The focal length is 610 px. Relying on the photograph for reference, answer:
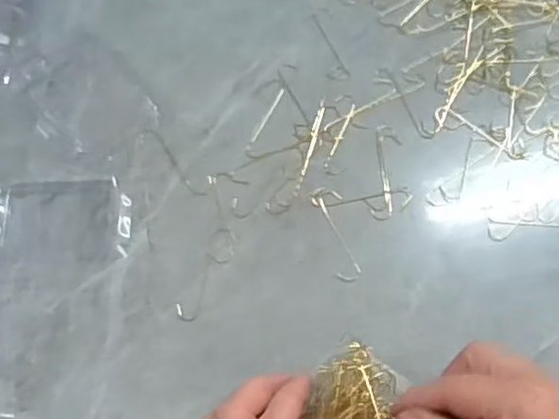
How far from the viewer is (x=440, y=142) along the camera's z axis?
41.1cm

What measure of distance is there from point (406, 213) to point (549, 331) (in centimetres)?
11.4

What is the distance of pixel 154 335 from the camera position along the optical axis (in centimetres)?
35.9

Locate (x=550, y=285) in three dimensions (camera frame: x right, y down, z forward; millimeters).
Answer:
(166, 46, 356)

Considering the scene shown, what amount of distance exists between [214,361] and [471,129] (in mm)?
227

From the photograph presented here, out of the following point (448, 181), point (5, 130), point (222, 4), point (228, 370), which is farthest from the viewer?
point (222, 4)

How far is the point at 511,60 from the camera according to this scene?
1.442 feet

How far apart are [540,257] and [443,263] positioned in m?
0.06

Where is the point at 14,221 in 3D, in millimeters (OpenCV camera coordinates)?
(-161, 11, 401)

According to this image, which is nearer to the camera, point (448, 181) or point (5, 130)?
point (448, 181)

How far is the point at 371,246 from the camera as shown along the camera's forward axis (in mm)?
378

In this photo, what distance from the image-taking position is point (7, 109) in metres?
0.45

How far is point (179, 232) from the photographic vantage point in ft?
1.29

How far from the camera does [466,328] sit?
1.126 feet

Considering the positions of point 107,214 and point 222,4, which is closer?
point 107,214

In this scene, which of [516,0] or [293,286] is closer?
[293,286]

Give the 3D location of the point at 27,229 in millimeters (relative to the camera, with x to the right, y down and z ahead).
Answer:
(-153, 15, 399)

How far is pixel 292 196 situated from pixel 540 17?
23.2 centimetres

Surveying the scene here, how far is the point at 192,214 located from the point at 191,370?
10.1 centimetres

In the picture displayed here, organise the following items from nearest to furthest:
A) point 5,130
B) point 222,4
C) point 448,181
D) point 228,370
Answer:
1. point 228,370
2. point 448,181
3. point 5,130
4. point 222,4

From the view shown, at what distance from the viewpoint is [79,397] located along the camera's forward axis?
1.131 ft

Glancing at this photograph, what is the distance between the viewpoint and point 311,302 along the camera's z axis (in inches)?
14.27

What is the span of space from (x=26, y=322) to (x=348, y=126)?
0.23 meters
